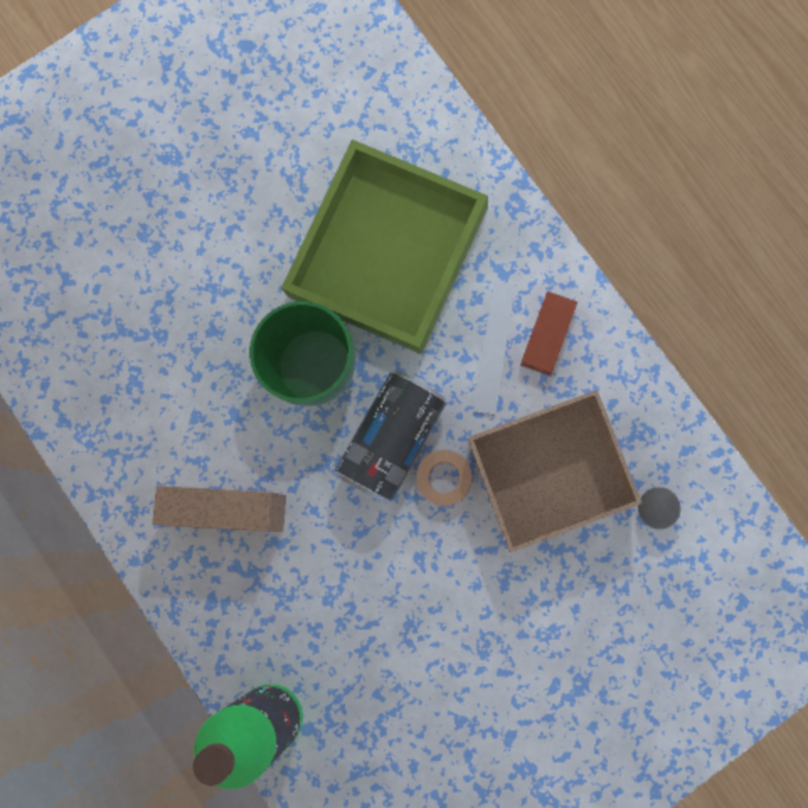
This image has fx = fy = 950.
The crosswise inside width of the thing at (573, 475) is 11.0 cm.
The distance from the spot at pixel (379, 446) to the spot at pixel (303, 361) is 14.5 cm.
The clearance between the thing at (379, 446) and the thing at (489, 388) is 3.4 cm.
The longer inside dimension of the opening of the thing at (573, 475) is 12.7 cm.
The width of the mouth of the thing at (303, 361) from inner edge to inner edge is 9.3 cm.
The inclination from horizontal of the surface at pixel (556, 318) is 0 degrees.
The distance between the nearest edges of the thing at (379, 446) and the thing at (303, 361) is 3.1 cm.
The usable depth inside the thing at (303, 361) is 7.8 cm.
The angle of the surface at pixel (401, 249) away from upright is 90 degrees.
